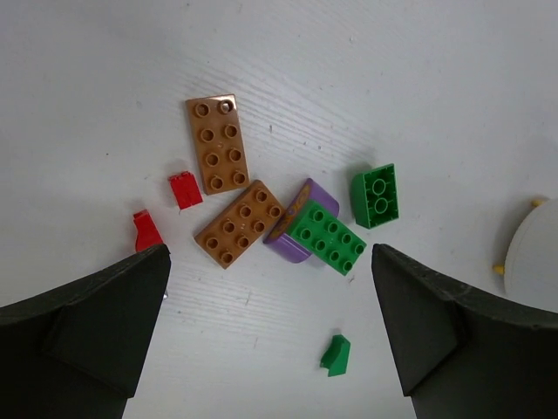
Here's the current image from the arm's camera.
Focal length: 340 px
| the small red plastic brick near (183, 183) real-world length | 22 mm |
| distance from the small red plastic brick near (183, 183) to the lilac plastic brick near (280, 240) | 81 mm |
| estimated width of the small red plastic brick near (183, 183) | 15 mm |
